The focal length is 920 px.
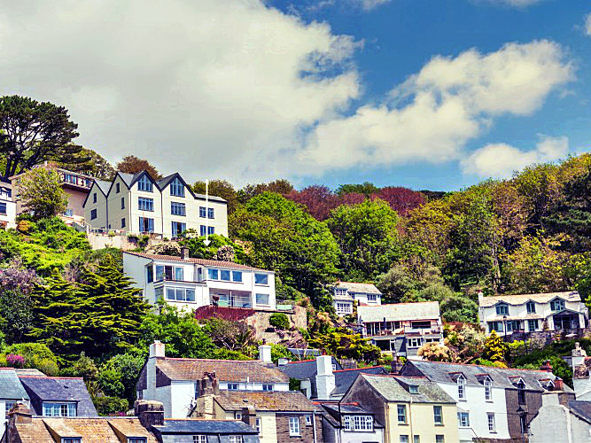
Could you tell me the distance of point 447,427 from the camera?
56612 millimetres

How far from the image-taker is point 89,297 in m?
69.0

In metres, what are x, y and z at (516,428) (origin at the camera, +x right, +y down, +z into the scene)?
(14.73, 13.81, 61.67)

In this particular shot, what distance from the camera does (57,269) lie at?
248ft

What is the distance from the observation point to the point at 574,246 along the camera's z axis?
3038 inches

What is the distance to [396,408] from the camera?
5402 cm

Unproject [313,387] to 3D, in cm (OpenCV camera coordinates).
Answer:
(115, 1078, 5997)

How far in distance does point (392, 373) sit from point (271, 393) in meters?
13.7

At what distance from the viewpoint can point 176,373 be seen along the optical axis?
55198mm

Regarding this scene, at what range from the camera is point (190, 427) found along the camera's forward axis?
4419cm

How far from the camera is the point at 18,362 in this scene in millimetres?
59807

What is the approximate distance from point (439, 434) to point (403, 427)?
3.06 m

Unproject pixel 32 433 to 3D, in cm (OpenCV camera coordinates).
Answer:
(-1139, 918, 4002)

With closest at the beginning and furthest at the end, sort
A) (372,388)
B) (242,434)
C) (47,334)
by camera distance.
(242,434), (372,388), (47,334)

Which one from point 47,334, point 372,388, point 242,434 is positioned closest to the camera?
point 242,434

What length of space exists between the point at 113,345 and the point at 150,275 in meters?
13.5

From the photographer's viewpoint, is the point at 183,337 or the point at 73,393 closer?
the point at 73,393

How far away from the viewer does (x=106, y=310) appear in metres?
68.3

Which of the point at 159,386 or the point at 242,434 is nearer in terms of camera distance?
the point at 242,434

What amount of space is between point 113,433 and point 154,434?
1.86 metres

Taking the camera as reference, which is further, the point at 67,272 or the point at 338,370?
the point at 67,272

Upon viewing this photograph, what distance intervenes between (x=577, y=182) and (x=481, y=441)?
2809 centimetres

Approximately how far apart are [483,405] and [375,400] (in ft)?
34.4
